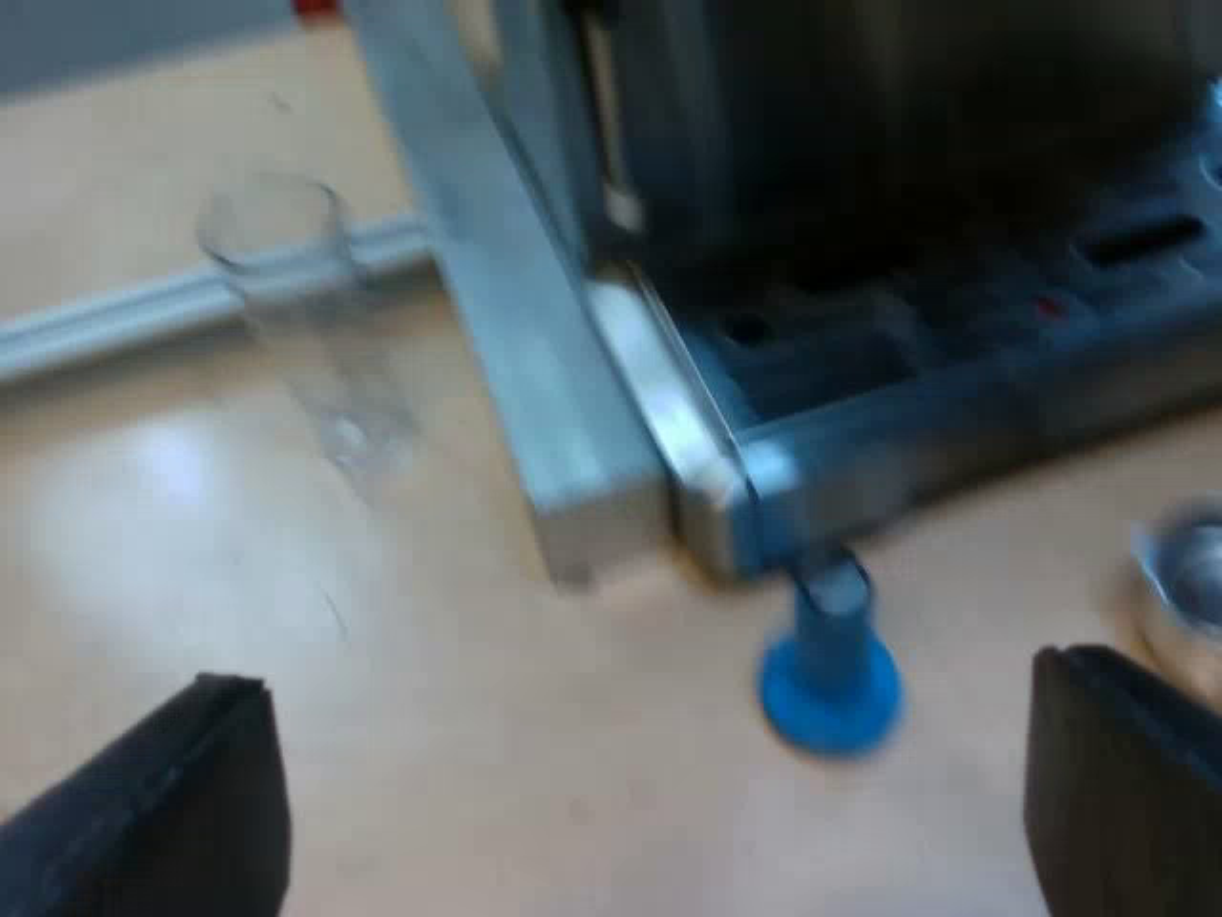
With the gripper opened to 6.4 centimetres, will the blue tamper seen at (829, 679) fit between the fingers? yes
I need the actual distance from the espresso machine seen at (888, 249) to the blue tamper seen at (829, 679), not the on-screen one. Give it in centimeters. around 19.3 centimetres
